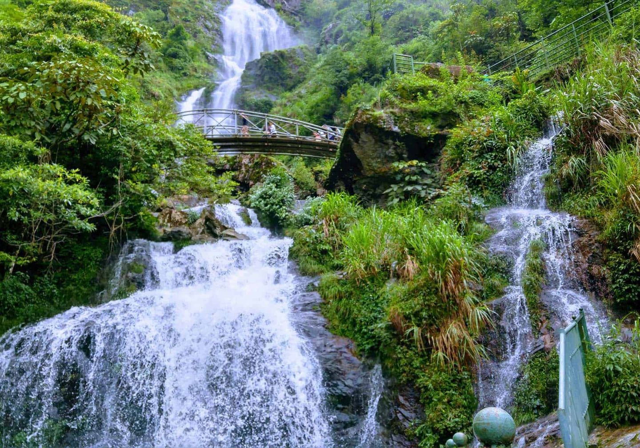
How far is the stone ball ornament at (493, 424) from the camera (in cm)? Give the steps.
Edge pixels: (472, 426), (515, 426)
Real span ≈ 23.9 cm
Span in pixels = 515 - 472 = 43 px
Focal length ≈ 460 px
Distance = focal length * real span / span in pixels = 460 * 23.9 / 43 = 255.7 cm
